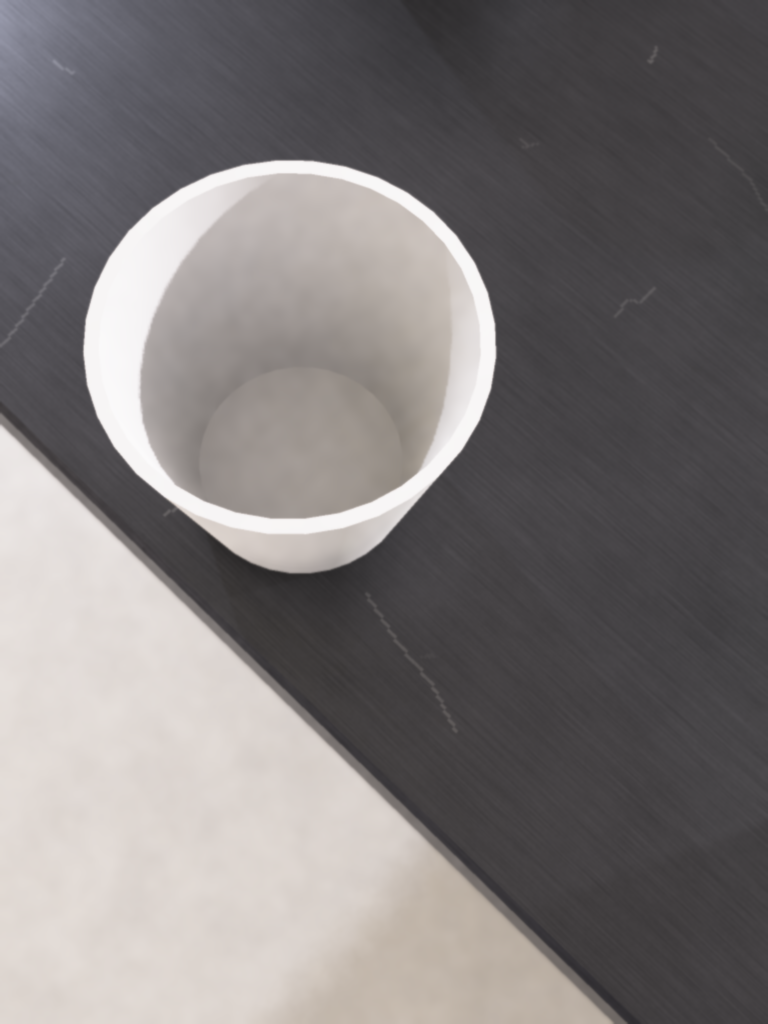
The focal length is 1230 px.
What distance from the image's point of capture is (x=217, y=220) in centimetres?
27.0

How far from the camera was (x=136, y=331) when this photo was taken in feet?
0.883

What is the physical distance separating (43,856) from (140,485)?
0.871 meters

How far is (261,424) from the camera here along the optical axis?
322 millimetres

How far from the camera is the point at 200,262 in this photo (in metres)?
0.278

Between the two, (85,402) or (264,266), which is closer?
(264,266)

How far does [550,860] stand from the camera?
0.294 m

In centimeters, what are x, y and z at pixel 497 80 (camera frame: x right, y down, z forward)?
(3.3, -12.7, 36.2)

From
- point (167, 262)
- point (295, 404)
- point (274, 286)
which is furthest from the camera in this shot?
point (295, 404)

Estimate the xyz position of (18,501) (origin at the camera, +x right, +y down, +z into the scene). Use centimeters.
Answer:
(-35.5, -1.0, 119.7)

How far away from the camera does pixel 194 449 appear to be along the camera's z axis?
314mm

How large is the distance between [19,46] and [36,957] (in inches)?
35.57

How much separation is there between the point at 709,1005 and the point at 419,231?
0.617 ft

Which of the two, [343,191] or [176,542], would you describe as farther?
[176,542]

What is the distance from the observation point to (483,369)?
251 millimetres

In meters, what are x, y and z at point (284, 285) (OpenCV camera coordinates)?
(-0.024, -0.054, 0.296)

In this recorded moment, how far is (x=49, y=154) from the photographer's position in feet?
1.145

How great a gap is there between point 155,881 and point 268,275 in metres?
0.906

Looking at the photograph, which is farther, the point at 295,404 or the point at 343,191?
the point at 295,404

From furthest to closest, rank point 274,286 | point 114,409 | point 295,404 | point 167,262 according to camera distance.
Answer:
point 295,404, point 274,286, point 167,262, point 114,409

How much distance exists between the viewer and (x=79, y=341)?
33.2 cm

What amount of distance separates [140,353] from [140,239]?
0.027 metres

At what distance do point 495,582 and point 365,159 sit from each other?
0.423 feet
